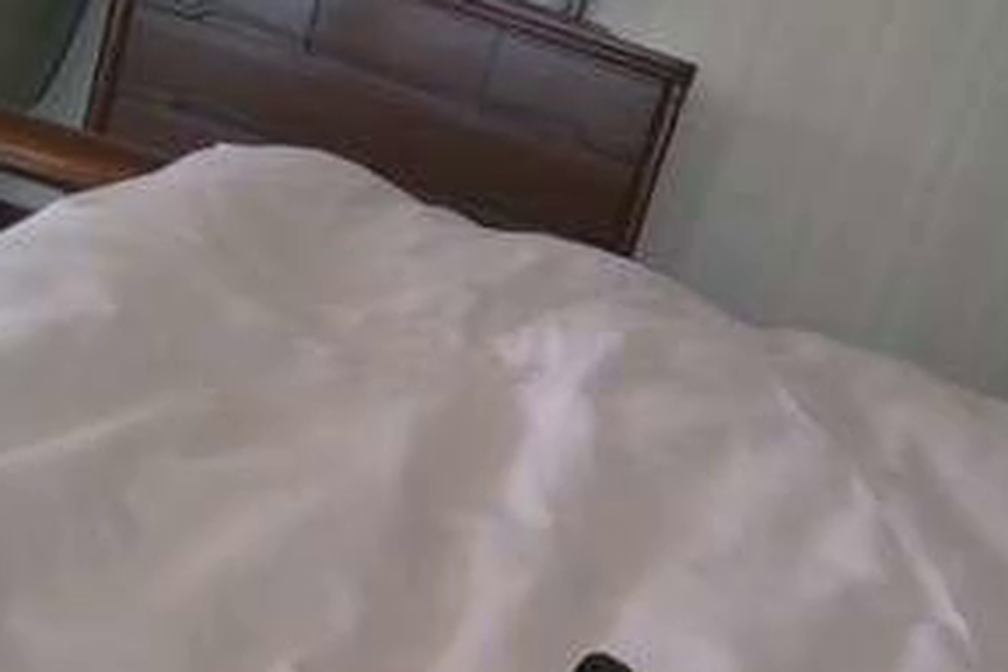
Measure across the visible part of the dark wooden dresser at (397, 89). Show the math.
Real span ≈ 114.0 cm
Edges: (112, 7), (660, 166)
Apparent span = √((660 - 112)² + (166 - 7)²) = 571 px
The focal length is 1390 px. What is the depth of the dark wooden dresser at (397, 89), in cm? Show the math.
Distance from the camera = focal length × real span / apparent span = 1390 × 114.0 / 571 = 277.5 cm
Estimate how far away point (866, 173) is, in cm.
336.2
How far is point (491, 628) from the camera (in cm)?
44.0
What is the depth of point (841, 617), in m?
0.546
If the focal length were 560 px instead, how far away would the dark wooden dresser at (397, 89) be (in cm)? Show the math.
Distance from the camera = focal length × real span / apparent span = 560 × 114.0 / 571 = 111.8 cm
